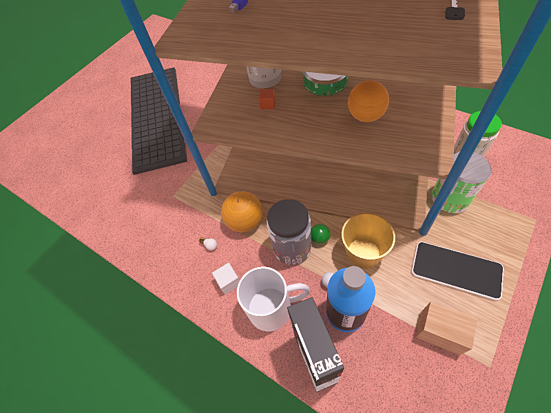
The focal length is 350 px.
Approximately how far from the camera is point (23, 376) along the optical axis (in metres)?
1.508

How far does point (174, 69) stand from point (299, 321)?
0.853m

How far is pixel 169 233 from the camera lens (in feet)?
2.446

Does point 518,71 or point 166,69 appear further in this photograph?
point 166,69

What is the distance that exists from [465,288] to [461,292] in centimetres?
1.2

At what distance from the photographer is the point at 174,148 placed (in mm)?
849

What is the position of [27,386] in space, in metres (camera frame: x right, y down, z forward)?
(-1.044, 0.758, 1.486)

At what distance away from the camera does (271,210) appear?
599mm

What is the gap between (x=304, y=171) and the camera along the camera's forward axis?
2.572 ft

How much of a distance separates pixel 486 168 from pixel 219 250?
0.515m

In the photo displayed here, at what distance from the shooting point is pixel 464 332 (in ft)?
1.755

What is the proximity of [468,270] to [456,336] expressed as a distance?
144 mm

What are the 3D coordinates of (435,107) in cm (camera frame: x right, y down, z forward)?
(27.8, -17.3, 61.3)

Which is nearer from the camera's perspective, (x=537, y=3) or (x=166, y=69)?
(x=537, y=3)

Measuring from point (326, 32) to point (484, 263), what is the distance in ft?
1.584

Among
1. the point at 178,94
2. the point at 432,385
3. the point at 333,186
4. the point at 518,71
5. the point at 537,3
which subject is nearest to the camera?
the point at 537,3

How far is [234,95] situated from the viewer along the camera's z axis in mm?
682

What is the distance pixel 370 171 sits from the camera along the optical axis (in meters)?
0.765

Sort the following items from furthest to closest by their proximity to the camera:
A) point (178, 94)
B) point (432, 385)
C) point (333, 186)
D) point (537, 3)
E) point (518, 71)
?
point (178, 94) > point (333, 186) > point (432, 385) > point (518, 71) > point (537, 3)

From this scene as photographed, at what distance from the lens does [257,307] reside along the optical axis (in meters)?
0.639

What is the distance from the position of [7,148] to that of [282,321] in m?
0.868

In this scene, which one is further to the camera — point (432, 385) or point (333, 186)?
point (333, 186)

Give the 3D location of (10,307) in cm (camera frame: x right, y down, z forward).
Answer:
(-126.2, 48.1, 168.4)
